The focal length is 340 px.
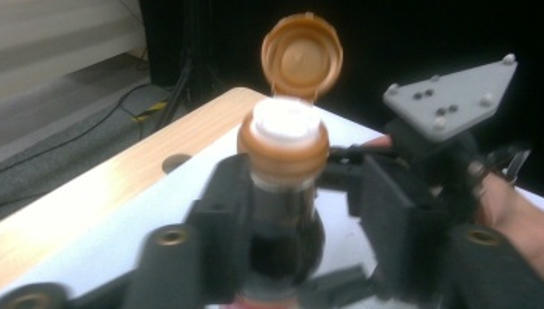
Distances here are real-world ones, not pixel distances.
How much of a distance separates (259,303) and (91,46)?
1669mm

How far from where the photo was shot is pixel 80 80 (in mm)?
1905

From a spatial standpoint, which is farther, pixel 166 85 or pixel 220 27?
pixel 166 85

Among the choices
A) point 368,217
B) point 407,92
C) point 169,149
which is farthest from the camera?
point 169,149

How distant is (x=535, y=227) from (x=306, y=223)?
0.469ft

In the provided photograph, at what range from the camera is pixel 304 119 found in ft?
0.469

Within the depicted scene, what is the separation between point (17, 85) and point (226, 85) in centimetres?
81.1

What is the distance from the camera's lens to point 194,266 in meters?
0.059

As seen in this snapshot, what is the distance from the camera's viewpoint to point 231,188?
8.4cm

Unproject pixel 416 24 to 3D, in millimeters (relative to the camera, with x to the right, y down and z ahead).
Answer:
(347, -312, 808)

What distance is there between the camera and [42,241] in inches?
14.58

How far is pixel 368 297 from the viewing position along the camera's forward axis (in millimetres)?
186

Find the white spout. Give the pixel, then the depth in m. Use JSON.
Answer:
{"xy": [284, 120], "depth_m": 0.140}

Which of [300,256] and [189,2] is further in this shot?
[189,2]

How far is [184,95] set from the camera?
1.606 m

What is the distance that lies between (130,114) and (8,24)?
24.18 inches

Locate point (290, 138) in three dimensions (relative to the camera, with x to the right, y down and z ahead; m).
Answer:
(0.008, -0.006, 0.135)

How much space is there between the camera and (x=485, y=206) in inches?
8.12
